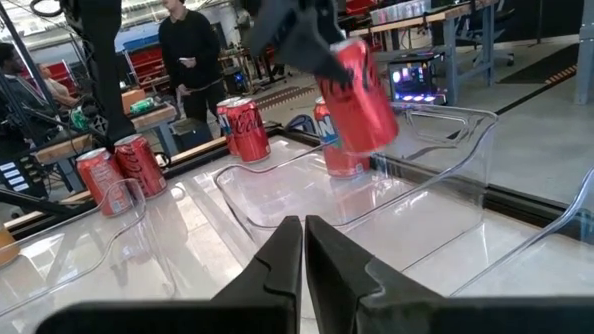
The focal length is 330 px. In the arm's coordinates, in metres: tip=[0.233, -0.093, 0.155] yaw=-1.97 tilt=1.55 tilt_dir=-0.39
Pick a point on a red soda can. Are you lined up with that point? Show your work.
Red soda can: pixel (364, 92)
Spot straight below the gripper: below the picture
Error right in the picture ≈ 0.089 m
Error up in the picture ≈ 0.261 m
Picture right, in the arm's axes = (cos(yaw), sin(yaw)) = (cos(-1.97), sin(-1.97)) = (-0.389, -0.921)
Picture up, in the arm's axes = (-sin(yaw), cos(yaw)) = (0.921, -0.389)
Move = error right × picture right + error up × picture up = 0.089 × (-0.389, -0.921) + 0.261 × (0.921, -0.389) = (0.206, -0.183) m
Goal = tip + move = (0.233, -0.093) + (0.206, -0.183) = (0.439, -0.276) m
Length of the move = √(0.206² + (-0.183)²) = 0.276 m
Lined up (within 0.02 m)? 0.276 ≥ 0.02, so no
